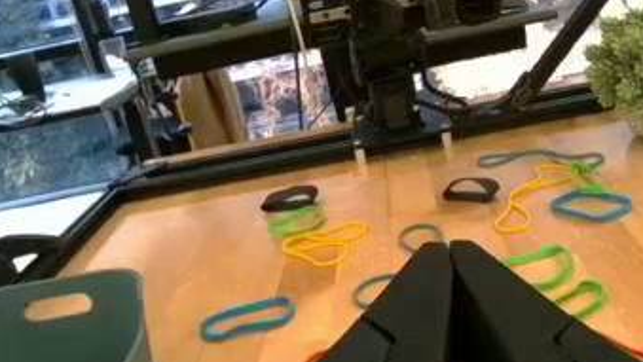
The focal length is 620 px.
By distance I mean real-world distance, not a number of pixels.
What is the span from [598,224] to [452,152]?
0.831ft

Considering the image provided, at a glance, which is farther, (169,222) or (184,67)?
(184,67)

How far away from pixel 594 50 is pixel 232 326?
0.43 m

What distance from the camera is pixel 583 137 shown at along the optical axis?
0.66 m

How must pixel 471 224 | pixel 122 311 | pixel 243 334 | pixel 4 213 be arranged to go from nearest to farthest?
pixel 122 311
pixel 243 334
pixel 471 224
pixel 4 213

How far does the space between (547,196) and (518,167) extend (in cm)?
8.1

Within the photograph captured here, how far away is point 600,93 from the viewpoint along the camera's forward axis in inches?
23.23

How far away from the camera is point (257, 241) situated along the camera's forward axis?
2.006ft

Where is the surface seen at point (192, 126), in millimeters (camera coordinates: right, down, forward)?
(-523, -230, 2616)

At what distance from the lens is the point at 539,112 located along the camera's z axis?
0.72 m

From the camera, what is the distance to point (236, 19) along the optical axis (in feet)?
3.50

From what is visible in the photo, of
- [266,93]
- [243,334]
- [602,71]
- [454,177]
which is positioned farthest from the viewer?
[266,93]

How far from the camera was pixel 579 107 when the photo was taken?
71.9cm

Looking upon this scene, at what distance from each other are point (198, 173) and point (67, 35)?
255.8 cm

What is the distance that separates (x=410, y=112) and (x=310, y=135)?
0.552 ft

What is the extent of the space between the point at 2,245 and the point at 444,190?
1.463 feet

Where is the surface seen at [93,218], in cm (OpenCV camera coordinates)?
(-25.9, 4.3, 74.5)

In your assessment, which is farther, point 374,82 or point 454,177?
point 374,82

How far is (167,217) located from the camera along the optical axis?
0.74 m

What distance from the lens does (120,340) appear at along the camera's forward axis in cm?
43.3

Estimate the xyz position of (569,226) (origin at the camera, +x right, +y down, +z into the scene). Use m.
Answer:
(0.205, 0.038, 0.488)

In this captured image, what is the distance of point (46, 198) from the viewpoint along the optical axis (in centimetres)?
337.5

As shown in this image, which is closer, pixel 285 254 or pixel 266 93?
pixel 285 254
